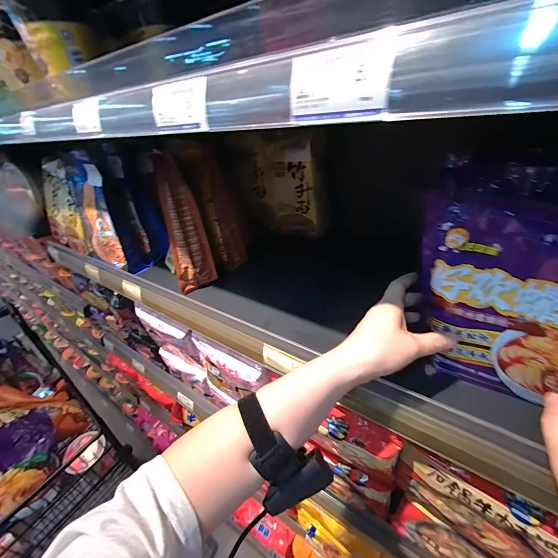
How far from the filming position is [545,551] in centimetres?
29.0

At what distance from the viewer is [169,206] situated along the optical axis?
475 millimetres

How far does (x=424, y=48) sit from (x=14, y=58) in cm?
66.0

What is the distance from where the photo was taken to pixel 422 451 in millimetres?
348

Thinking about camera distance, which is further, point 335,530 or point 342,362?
point 335,530

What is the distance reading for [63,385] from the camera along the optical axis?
36.19 inches

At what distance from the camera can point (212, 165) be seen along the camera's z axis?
1.687 feet

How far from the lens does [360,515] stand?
1.769 feet

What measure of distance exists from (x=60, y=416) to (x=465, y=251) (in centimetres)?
103.2

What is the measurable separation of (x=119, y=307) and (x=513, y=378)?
75.8 cm

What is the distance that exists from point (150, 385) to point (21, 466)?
0.34 meters

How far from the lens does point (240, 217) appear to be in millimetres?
590

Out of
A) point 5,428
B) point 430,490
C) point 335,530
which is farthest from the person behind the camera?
point 5,428

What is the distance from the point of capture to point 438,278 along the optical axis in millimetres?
295

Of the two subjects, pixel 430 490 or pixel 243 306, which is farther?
pixel 243 306

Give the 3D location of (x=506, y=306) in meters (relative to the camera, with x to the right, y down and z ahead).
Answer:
(0.215, 0.026, 0.270)

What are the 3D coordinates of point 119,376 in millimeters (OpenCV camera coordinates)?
(-741, 453, 1328)

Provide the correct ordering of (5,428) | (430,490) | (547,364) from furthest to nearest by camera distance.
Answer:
(5,428) > (430,490) > (547,364)

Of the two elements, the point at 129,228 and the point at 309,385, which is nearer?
the point at 309,385

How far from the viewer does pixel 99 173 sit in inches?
21.84

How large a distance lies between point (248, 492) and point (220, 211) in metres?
0.45

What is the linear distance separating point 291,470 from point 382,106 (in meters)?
0.31

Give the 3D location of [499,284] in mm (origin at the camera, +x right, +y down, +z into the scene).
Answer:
(208, 5, 268)
